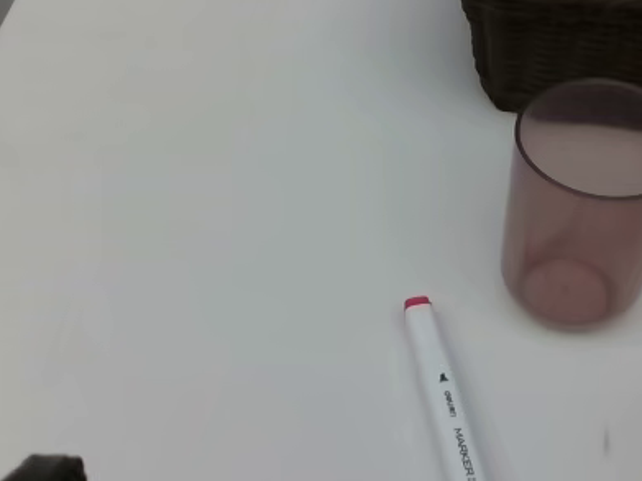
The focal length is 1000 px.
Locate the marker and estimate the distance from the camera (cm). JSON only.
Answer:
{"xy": [455, 432], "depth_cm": 36.5}

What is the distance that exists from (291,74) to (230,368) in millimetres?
178

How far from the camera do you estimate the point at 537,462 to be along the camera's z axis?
0.37 metres

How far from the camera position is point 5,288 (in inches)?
16.94

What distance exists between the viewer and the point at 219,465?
37.3cm

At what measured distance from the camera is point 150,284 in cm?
42.9

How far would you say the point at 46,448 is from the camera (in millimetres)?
380

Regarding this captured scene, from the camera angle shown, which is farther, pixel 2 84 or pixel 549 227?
pixel 2 84

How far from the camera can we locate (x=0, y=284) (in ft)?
1.42

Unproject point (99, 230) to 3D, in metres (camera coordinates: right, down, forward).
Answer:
(-0.099, -0.004, 0.449)

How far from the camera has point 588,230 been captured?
352 millimetres

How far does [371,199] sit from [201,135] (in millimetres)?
93

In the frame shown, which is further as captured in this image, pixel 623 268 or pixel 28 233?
pixel 28 233

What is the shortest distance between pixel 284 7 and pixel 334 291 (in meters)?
0.20

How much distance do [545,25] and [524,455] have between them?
0.19m

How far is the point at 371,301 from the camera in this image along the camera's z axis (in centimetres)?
41.9

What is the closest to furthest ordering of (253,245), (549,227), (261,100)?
(549,227) < (253,245) < (261,100)

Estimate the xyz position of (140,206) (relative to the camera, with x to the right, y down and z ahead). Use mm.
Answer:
(-83, -16, 458)
